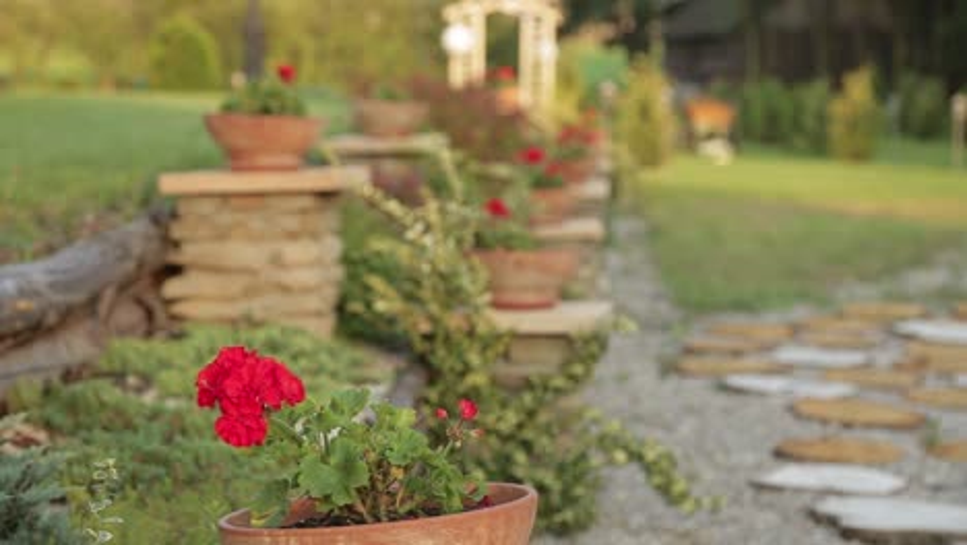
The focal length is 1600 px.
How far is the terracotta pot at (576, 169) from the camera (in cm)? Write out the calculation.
Edge pixels: (558, 172), (595, 164)
True size ≈ 24.4 cm
Size in pixels = sqrt((595 - 558)^2 + (172 - 164)^2) = 38 px
Distance = focal length * true size / size in pixels = 1600 * 24.4 / 38 = 1027.4 cm
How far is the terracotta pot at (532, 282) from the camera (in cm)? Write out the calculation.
Edge pixels: (475, 255), (577, 254)
True size ≈ 35.9 cm
Size in pixels = sqrt((577 - 475)^2 + (255 - 254)^2) = 102 px
Distance = focal length * true size / size in pixels = 1600 * 35.9 / 102 = 563.1 cm
